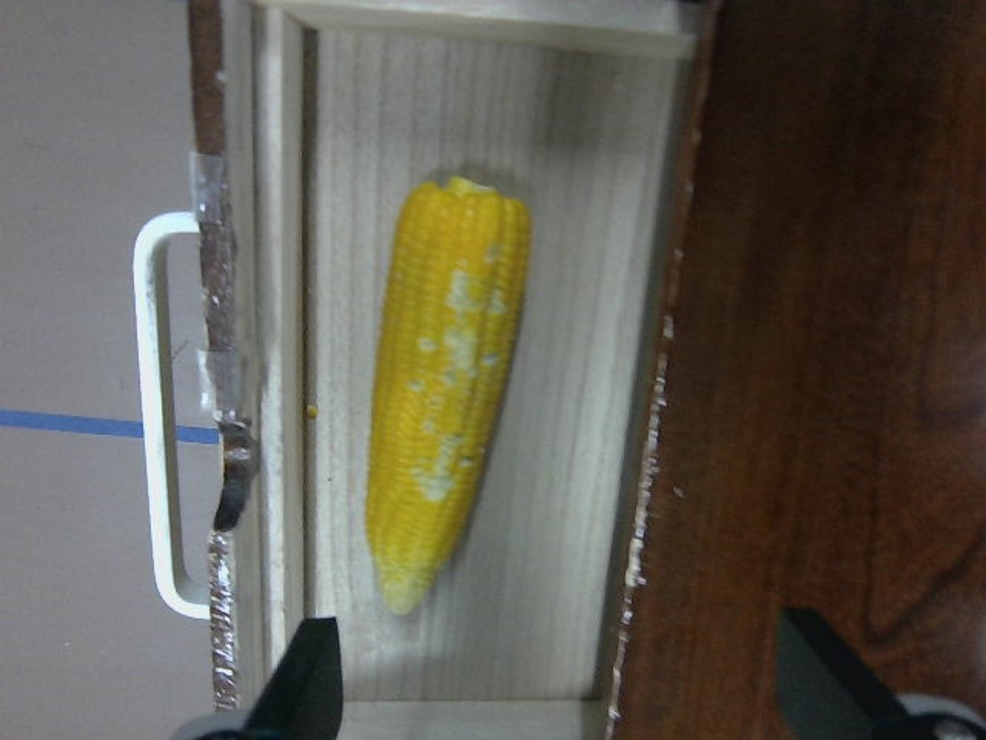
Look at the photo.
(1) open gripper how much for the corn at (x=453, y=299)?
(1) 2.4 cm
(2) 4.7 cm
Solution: (2) 4.7 cm
